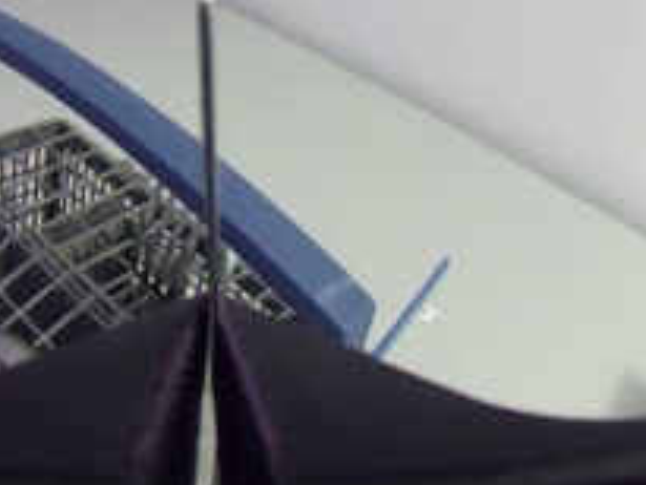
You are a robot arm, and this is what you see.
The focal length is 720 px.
Query: Give the depth of the spot at <408, 174> relative to the camera. Answer in centimetres. No need to be exact.
Result: 63 centimeters
Query: I need the actual distance from the spot at <319, 322> to the spot at <414, 338>, not the on-screen one. Answer in centimetres. No need to be exact.
Result: 31 centimeters
Query: Compare the depth of the spot at <537, 325> and the spot at <58, 7>. Which is farther?
Result: The spot at <58, 7>
Query: Camera-to-spot at <414, 338> range in centimetres? No need to be exact.
Result: 49 centimeters
Query: The spot at <58, 7> to the spot at <537, 325>, how far in centimetres? No need to be exact.
Result: 56 centimeters
Query: closest to cam between the spot at <319, 322> and the spot at <83, 127>?
Result: The spot at <319, 322>
